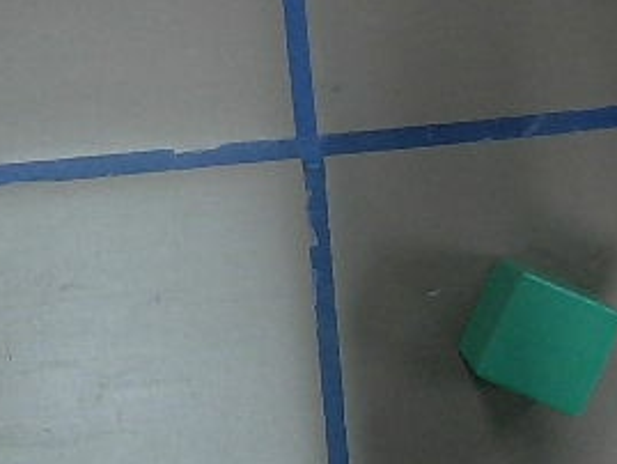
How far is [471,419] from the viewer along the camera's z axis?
510 mm

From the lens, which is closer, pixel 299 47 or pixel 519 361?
pixel 519 361

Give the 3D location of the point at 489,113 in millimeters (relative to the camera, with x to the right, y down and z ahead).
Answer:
(83, -54, 492)

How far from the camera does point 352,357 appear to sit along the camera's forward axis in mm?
504

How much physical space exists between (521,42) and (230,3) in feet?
0.438

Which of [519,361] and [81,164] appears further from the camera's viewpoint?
[81,164]

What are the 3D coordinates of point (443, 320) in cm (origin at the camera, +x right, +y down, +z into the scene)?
(6.3, 4.2, 50.4)

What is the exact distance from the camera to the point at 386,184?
494 millimetres

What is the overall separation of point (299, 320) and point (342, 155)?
0.263 ft

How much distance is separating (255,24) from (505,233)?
150mm

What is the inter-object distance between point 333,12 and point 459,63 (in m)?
0.062

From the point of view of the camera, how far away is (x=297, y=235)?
495mm

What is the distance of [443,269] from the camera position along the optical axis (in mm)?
500

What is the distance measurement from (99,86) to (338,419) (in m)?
0.192

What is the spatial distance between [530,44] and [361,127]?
3.36 inches

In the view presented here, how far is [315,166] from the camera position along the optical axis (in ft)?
1.613

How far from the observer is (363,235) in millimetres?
497

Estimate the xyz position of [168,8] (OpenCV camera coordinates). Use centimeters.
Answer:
(-6.3, -10.1, 48.0)

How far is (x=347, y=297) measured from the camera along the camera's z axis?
500 mm

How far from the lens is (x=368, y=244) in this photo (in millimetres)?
497
